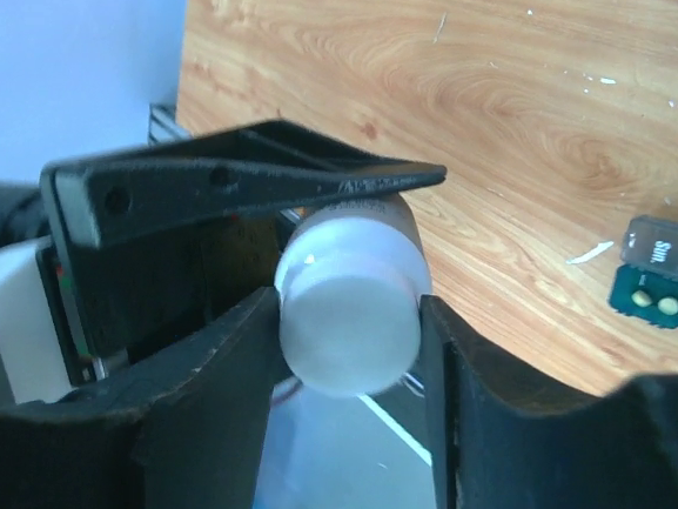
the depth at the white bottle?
Somewhere near 131 millimetres.
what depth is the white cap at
Estimated at 135 millimetres.
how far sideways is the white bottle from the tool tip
2 millimetres to the right to line up with the white bottle.
